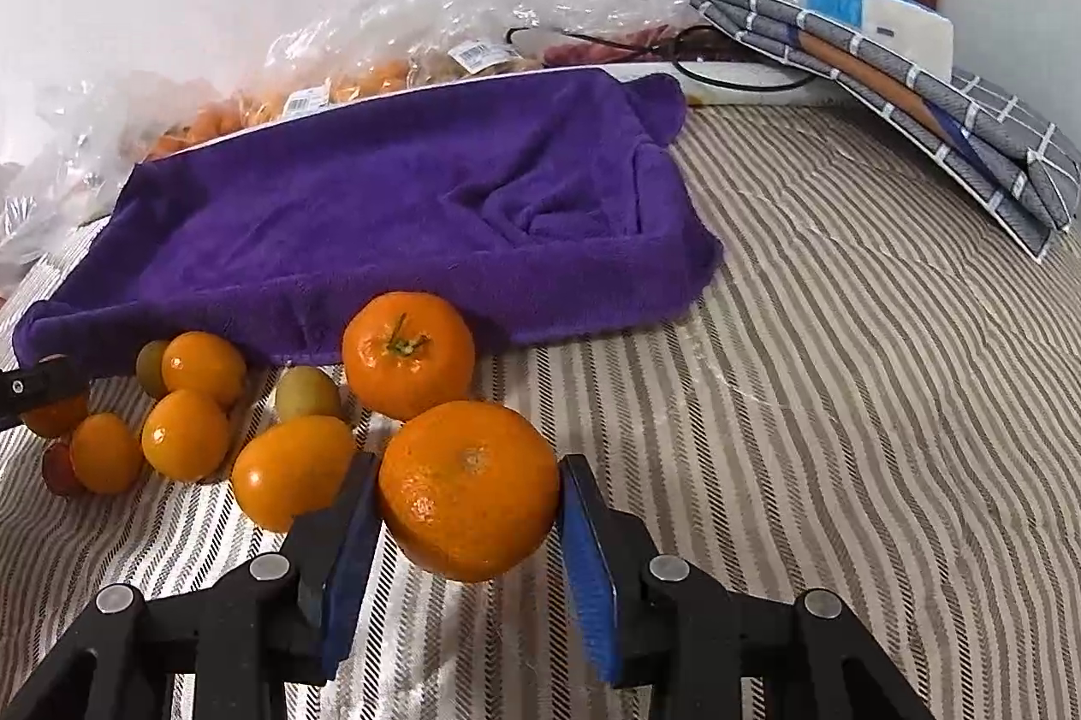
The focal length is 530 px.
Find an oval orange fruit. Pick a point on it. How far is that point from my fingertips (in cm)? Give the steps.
Where the fingertips would meet: pixel (473, 478), depth ≈ 12.9 cm
Oval orange fruit: pixel (466, 479), depth ≈ 10.1 cm
Forward = object depth − fingertip depth = 10.1 − 12.9 = -2.8 cm
Right of the fingertips ≈ -0.2 cm
Down from the fingertips ≈ -0.8 cm
Straight-line distance = √(forward² + right² + down²) = √((-2.8)² + (-0.2)² + (-0.8)²) = 2.9 cm
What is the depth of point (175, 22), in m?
0.441
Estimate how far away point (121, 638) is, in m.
0.053
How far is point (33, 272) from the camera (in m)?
0.395
